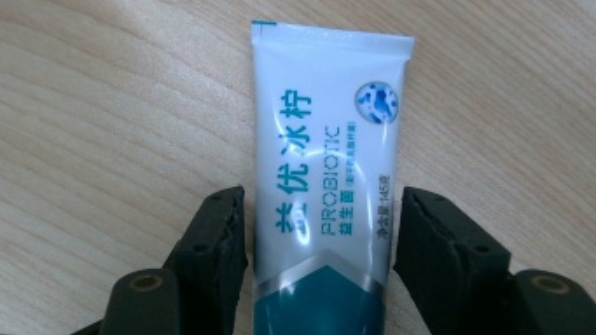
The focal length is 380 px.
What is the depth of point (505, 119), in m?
0.118
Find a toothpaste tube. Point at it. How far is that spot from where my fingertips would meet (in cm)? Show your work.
Where the fingertips would meet: pixel (319, 213), depth ≈ 11.2 cm
Toothpaste tube: pixel (327, 70), depth ≈ 10.3 cm
Forward = object depth - fingertip depth = 10.3 - 11.2 = -0.9 cm
Right of the fingertips ≈ 0.1 cm
Down from the fingertips ≈ -3.9 cm
Distance = √(forward² + right² + down²) = √((-0.9)² + 0.1² + (-3.9)²) = 4.0 cm
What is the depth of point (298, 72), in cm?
10.3
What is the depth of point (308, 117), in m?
0.101
